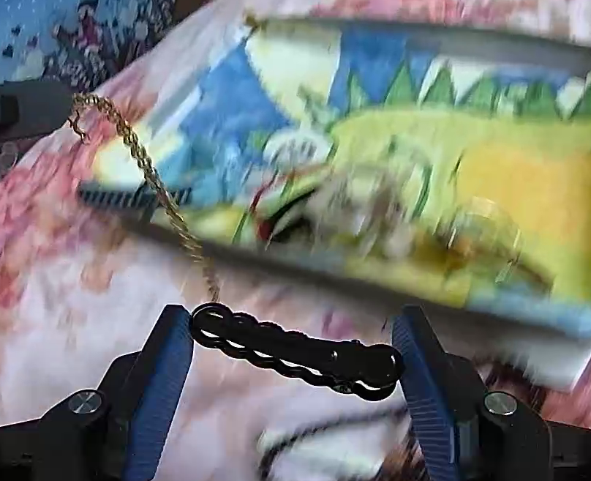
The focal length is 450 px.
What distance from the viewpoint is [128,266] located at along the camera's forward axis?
292mm

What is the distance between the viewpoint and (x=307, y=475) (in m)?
0.187

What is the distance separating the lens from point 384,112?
0.335m

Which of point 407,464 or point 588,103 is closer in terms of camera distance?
point 407,464

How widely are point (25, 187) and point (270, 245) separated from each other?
0.344 metres

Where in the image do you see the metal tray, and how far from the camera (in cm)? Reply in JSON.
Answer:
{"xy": [505, 38], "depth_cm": 32.2}

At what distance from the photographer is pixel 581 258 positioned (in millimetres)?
219

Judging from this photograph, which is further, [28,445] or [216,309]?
[216,309]

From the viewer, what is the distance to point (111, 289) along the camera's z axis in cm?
28.3

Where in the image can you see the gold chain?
(153, 183)

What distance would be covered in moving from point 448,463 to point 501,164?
0.814ft

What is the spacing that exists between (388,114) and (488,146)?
0.083 m

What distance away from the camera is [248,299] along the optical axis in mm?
251

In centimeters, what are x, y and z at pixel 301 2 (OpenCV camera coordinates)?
(0.9, -29.5, 50.4)

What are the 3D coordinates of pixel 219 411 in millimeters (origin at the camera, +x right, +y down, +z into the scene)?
(-39, 89, 220)

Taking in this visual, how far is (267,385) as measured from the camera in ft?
0.741

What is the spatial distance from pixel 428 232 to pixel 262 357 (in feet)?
0.530

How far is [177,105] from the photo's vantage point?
0.375 meters
